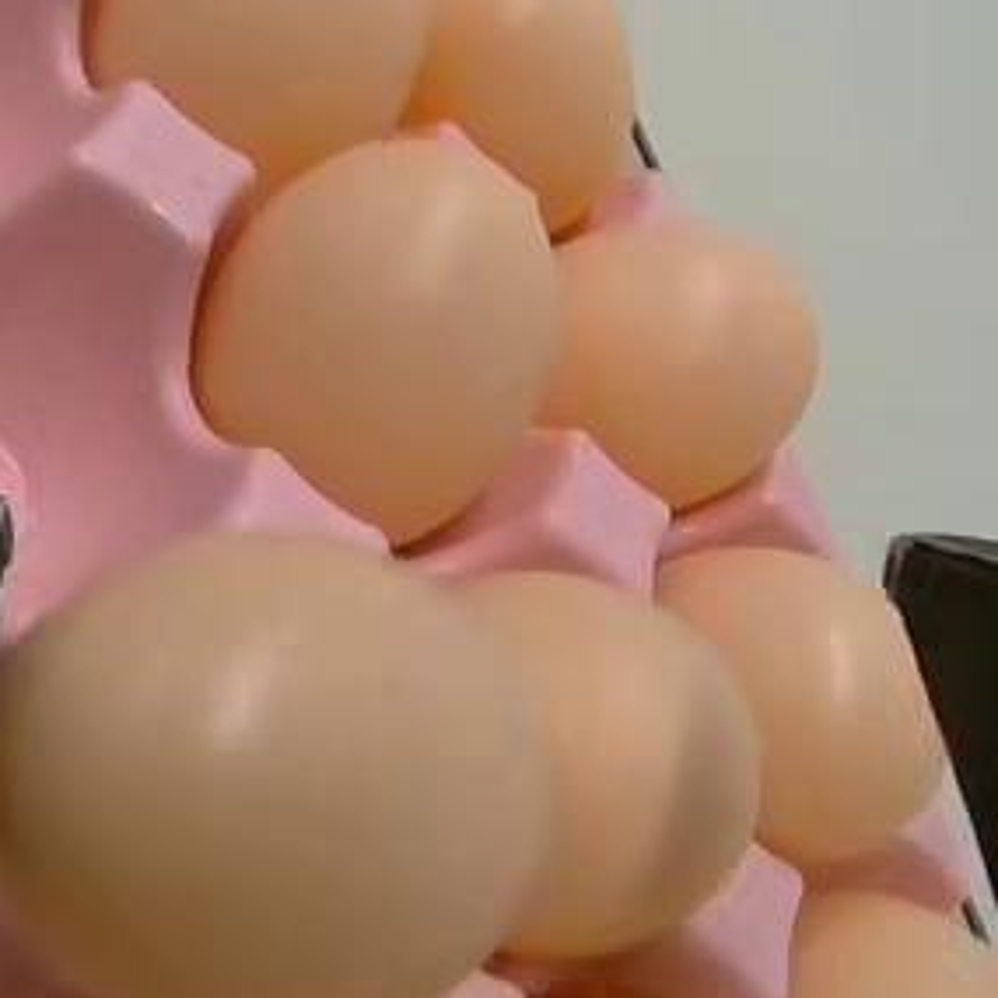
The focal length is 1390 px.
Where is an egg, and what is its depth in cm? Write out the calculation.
Location: (814, 642)
Edges: (755, 550), (877, 844)
Apparent size = sqrt((877 - 755)^2 + (844 - 550)^2) = 318 px
True size: about 3.6 cm
Depth = focal length * true size / apparent size = 1390 * 3.6 / 318 = 15.7 cm
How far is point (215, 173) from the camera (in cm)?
14.8
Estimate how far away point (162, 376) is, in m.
0.14
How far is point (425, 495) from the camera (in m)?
0.15
